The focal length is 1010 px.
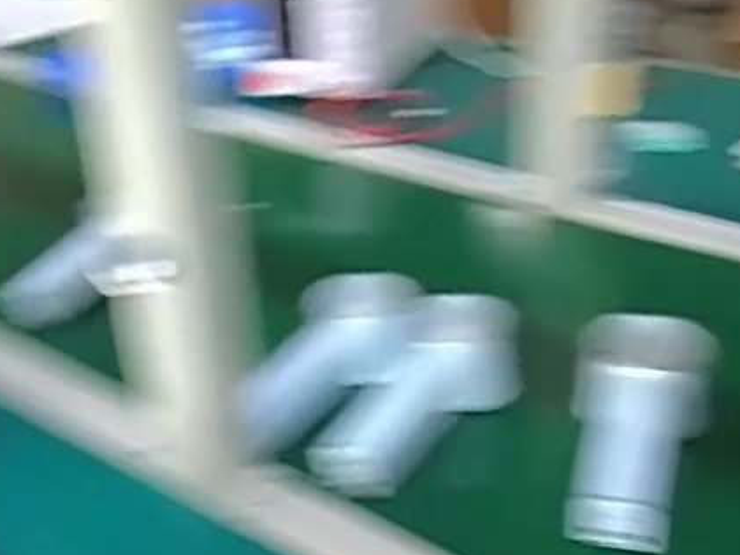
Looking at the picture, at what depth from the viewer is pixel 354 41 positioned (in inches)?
43.94

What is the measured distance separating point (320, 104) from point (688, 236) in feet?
1.498

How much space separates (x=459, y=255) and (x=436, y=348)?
24.09 inches

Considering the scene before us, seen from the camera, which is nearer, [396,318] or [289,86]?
[396,318]

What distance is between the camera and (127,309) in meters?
0.547

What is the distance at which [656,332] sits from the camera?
63.1cm

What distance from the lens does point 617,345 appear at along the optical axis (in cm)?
63.4

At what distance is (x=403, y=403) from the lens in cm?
62.5

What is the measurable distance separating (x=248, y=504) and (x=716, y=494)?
42.0 centimetres

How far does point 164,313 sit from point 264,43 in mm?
694

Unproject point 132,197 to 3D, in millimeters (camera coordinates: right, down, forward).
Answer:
(-122, -41, 510)

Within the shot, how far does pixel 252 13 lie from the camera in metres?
1.143

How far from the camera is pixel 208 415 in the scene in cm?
59.0

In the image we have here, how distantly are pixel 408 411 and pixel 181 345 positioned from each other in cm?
15.2

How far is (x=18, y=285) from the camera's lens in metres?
0.761

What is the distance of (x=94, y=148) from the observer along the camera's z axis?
498 mm

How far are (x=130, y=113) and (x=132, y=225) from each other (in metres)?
0.061

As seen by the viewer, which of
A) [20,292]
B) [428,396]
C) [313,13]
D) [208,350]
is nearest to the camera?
[208,350]

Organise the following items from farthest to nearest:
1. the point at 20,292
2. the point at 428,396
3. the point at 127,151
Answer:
the point at 20,292
the point at 428,396
the point at 127,151

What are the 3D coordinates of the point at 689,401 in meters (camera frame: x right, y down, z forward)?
(0.186, 0.072, 0.604)

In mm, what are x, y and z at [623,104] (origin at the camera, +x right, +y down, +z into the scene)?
(232, -160, 937)

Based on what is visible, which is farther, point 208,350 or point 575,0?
point 575,0

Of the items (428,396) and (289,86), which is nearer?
(428,396)
